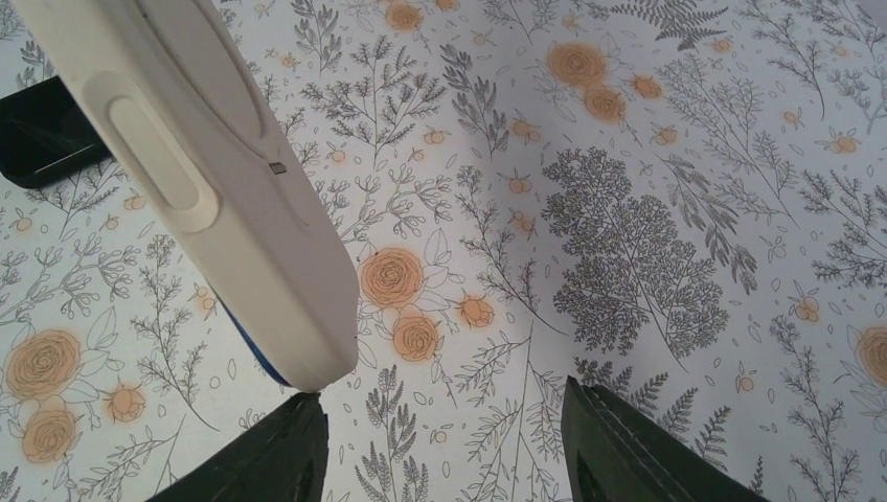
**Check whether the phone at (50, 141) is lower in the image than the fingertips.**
No

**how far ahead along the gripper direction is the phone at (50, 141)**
8.7 in

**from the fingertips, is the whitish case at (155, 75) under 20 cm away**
Yes

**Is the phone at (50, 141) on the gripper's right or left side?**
Left

